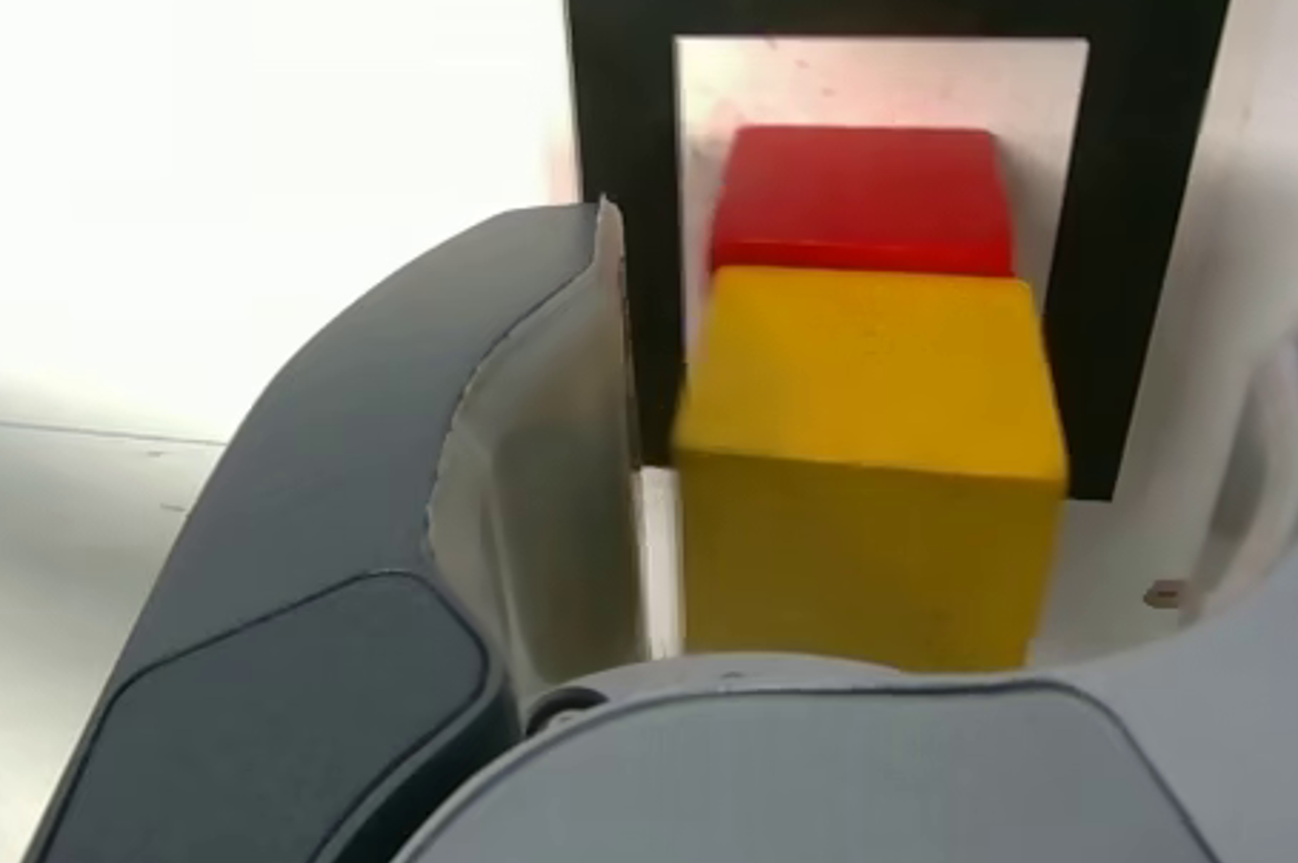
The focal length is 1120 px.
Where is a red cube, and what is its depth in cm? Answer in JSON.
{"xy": [907, 201], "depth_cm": 15.5}
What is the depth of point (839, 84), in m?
0.17
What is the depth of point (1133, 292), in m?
0.18
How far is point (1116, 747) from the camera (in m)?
0.06
